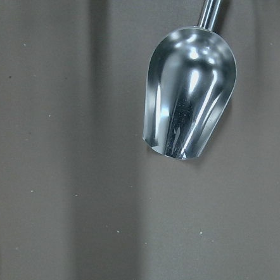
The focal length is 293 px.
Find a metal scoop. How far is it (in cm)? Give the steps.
Pixel: (186, 95)
Edge pixels: (183, 159), (196, 26)
Size in pixels = sqrt((196 - 183)^2 + (159 - 26)^2) = 134 px
True size: about 14.7 cm
Depth = focal length * true size / size in pixels = 293 * 14.7 / 134 = 32.1 cm
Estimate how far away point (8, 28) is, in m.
0.359
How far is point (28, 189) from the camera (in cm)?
36.4
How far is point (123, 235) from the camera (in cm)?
36.5
